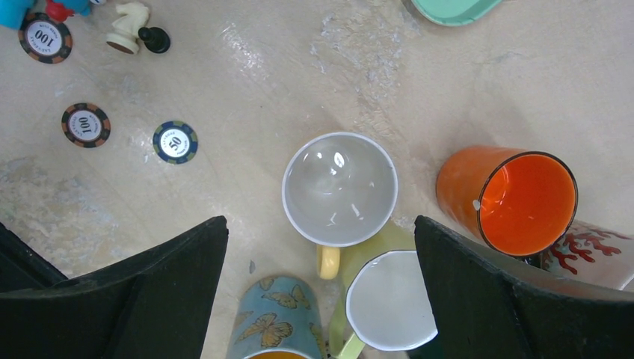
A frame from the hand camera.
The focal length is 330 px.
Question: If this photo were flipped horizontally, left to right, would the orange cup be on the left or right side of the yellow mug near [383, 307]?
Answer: left

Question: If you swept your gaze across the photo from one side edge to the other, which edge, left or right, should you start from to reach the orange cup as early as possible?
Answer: right

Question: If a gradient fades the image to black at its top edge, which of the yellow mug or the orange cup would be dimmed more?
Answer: the orange cup

